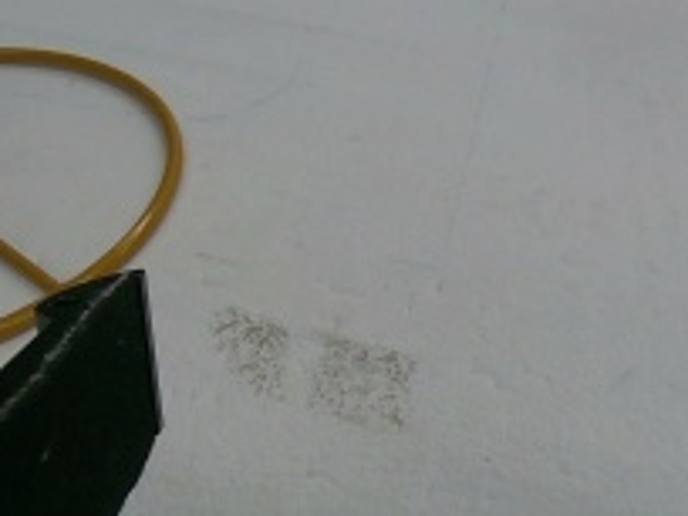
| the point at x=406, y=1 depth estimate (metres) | 0.334 |
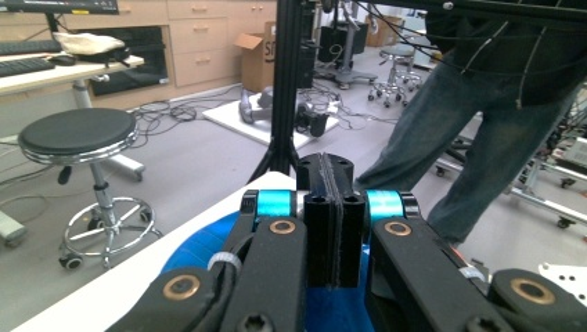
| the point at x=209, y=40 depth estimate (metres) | 2.741 |
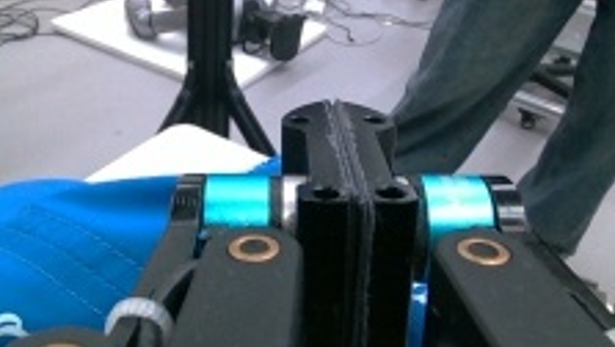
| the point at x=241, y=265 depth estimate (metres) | 0.069 |
